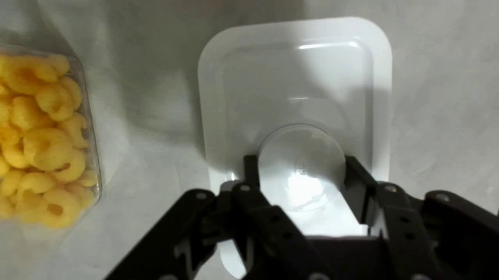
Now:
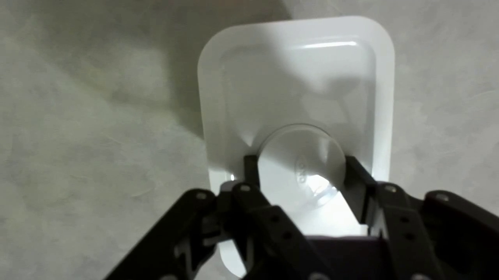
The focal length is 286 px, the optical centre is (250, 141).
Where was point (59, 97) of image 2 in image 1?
out of view
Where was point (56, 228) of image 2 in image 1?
out of view
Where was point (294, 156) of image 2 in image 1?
moved
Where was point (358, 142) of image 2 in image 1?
moved
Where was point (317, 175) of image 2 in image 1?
moved
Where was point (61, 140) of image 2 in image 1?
out of view
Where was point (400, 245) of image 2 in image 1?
on the gripper
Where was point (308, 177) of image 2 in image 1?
moved
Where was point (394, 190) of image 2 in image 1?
on the gripper
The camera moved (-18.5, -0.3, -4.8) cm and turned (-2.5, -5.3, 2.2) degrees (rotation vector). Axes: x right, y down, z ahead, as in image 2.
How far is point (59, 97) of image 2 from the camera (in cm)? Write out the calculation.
Match in image 1: out of view, so can't triangulate
Estimated depth ≈ 30.8 cm
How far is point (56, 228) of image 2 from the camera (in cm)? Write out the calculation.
Match in image 1: out of view, so can't triangulate
Estimated depth ≈ 35.2 cm
